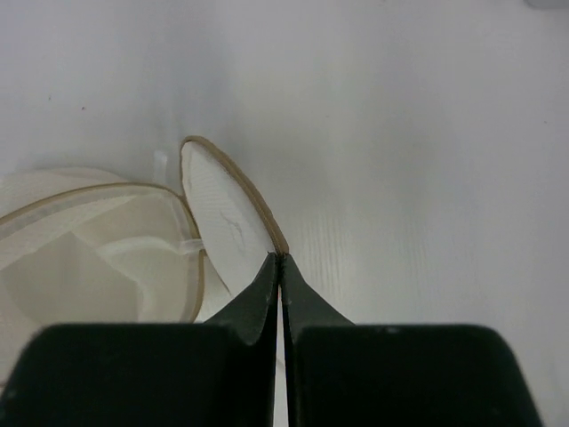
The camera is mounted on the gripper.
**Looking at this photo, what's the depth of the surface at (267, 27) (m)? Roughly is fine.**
0.30 m or so.

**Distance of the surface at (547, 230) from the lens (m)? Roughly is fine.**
About 0.32 m from the camera.

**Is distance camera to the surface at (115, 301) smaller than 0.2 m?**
No.

